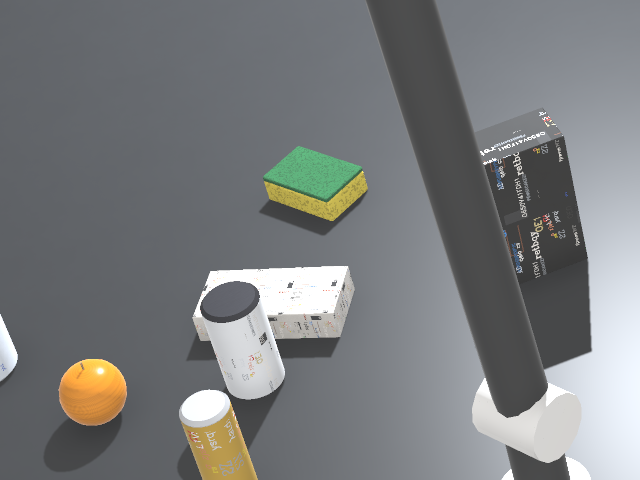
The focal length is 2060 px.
camera-to-can near 242,340 distance (metres) = 2.19
camera-to-box near 293,299 distance (metres) = 2.31
camera-to-point 184,378 distance (metres) = 2.31
camera-to-sponge near 315,183 distance (metres) = 2.48
